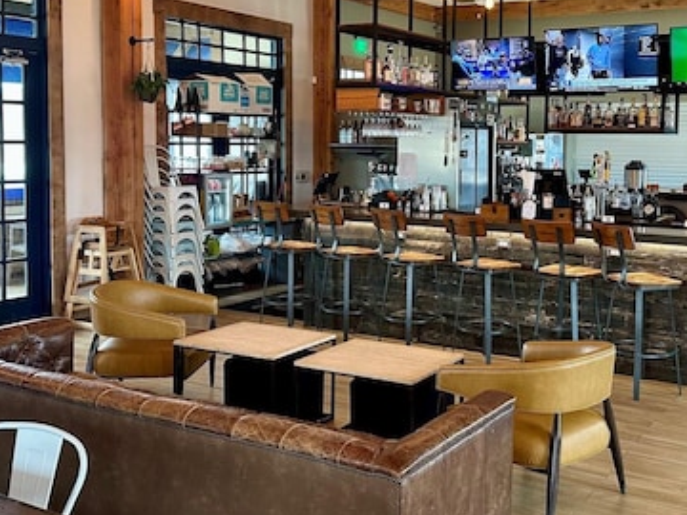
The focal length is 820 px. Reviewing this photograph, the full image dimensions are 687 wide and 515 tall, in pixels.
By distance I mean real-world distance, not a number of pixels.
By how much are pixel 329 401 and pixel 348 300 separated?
1767 mm

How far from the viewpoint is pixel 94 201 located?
7776mm

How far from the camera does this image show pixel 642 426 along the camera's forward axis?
4827 millimetres

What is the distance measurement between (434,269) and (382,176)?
2932 millimetres

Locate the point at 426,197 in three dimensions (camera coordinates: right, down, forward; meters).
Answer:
(0.83, -0.60, 8.10)

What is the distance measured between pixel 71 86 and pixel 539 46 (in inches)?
179

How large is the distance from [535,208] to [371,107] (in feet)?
5.62

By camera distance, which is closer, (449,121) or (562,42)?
(562,42)

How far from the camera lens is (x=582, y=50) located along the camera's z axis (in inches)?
317

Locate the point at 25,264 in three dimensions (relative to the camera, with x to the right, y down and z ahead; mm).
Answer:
(-2740, 41, 7465)

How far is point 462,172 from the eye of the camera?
1025 centimetres

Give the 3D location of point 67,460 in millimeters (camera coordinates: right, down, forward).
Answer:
(-1048, 771, 3349)

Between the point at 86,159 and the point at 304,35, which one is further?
the point at 304,35

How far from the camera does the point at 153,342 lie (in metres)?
4.93

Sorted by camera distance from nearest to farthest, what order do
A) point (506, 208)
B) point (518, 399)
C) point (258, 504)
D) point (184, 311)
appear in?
1. point (258, 504)
2. point (518, 399)
3. point (184, 311)
4. point (506, 208)

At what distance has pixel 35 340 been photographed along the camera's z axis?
4245 millimetres

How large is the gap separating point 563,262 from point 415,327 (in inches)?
68.1

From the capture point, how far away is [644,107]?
8.20m

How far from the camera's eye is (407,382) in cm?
341

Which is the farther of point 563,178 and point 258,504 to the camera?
point 563,178

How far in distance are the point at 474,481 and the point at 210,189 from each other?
6.38 meters

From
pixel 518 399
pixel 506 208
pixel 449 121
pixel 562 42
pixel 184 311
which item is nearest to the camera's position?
pixel 518 399

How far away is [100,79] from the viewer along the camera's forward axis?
7.69 meters
